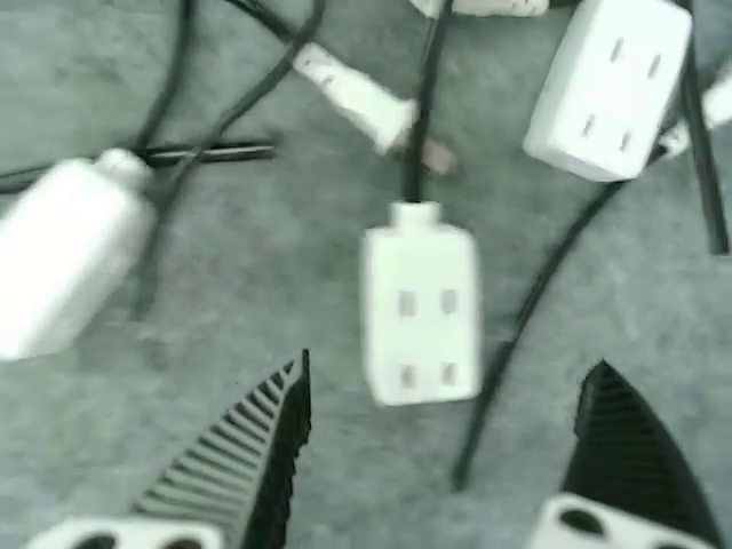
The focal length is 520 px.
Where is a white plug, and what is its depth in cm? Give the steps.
Pixel: (619, 62)
Edges: (554, 62), (667, 104)
Span in pixels = sqrt((667 - 554)^2 + (104 - 62)^2) = 121 px
Actual span: about 3.3 cm
Distance = focal length * actual span / span in pixels = 520 * 3.3 / 121 = 14.2 cm
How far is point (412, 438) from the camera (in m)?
0.168
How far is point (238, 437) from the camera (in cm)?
9.3
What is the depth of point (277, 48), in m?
0.147
